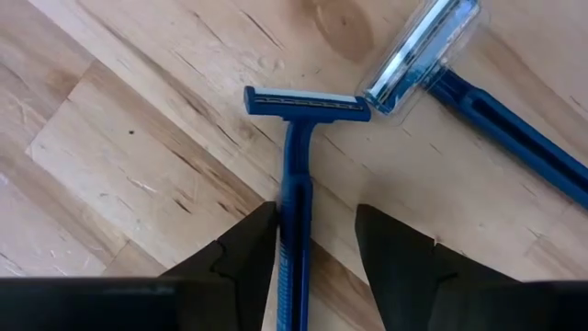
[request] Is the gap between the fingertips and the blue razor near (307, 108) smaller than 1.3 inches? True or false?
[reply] false
